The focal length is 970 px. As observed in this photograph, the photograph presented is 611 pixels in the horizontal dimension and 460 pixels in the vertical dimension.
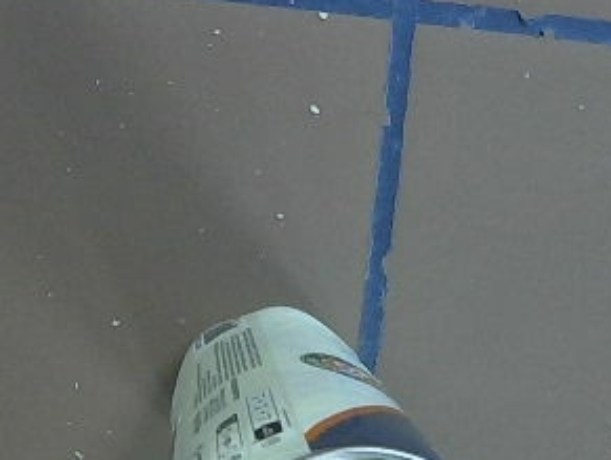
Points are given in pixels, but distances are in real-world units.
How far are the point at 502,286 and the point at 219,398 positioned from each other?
0.18 metres

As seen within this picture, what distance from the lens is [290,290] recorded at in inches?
15.74

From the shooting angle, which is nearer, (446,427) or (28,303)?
(28,303)

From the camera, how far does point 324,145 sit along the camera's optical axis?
15.60 inches

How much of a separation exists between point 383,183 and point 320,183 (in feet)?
0.09

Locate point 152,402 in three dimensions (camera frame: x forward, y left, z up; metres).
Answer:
(0.397, 0.063, -0.070)

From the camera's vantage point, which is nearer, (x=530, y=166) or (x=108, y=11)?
(x=108, y=11)

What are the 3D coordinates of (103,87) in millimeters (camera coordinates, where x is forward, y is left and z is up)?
(384, 80, 57)

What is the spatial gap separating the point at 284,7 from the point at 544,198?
134 mm

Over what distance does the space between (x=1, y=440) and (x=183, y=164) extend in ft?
0.44

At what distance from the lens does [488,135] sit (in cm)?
40.4

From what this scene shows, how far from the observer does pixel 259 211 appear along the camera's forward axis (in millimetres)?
396

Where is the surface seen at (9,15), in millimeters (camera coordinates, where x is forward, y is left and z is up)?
(378, 116, 84)

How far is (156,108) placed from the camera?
0.39 m

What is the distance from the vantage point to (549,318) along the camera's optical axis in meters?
0.41

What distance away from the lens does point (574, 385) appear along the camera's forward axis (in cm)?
41.8

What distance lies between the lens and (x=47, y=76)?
0.38 m

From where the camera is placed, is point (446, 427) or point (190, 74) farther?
point (446, 427)

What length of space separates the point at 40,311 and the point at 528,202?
0.20 m

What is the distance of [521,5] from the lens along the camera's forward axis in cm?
40.1

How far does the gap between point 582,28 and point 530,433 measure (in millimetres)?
172
